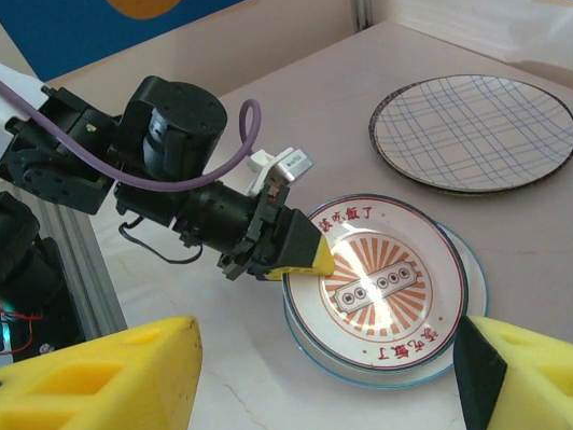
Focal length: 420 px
Swinging the camera left or right would put the watermelon plate at 477,289 farther from the centre of view. Which is it?
left
Suppose the picture is rotated 270 degrees counterclockwise. Is the red-lettered plate at 374,289 then in the top or bottom half?
bottom
